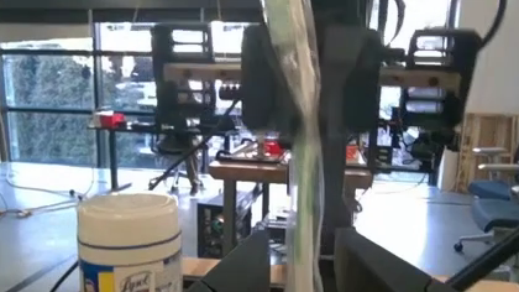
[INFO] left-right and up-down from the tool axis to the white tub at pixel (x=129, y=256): 15 cm left and 15 cm down.
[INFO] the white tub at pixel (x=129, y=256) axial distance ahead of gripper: 24 cm.
